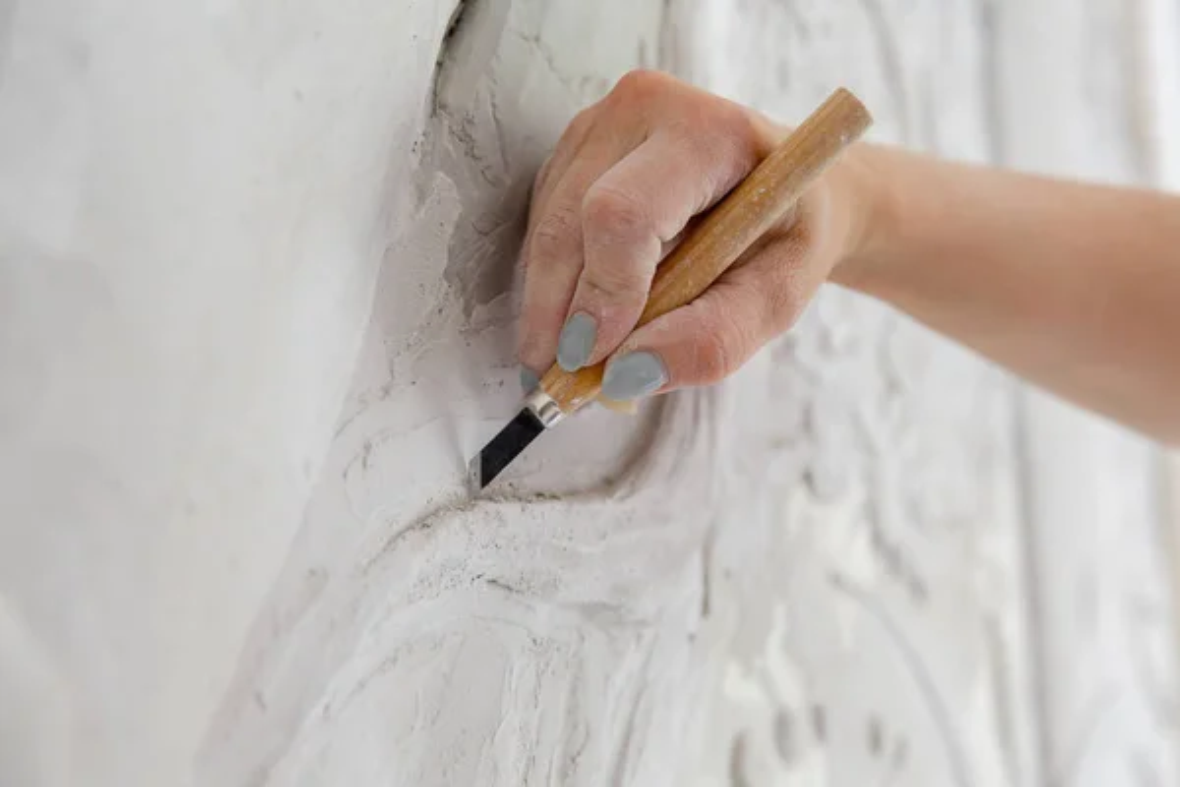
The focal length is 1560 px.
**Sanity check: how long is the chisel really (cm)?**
16.0 cm.

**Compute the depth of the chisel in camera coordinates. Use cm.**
46.0 cm.

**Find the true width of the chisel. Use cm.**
1.5 cm.

